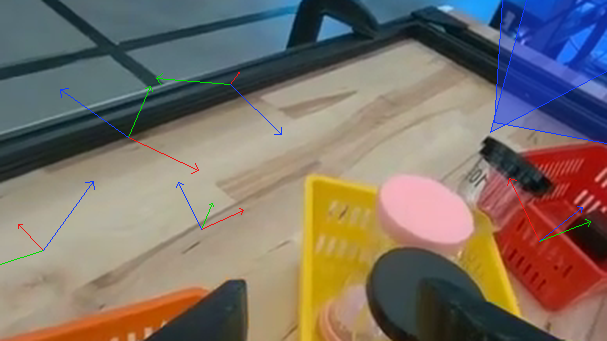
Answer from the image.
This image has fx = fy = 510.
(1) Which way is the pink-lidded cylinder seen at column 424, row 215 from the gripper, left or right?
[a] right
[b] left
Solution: [a]
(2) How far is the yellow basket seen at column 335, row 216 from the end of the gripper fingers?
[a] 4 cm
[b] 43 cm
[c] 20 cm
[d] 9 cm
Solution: [c]
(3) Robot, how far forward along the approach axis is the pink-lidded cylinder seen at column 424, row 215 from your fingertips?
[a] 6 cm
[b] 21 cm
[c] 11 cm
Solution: [c]
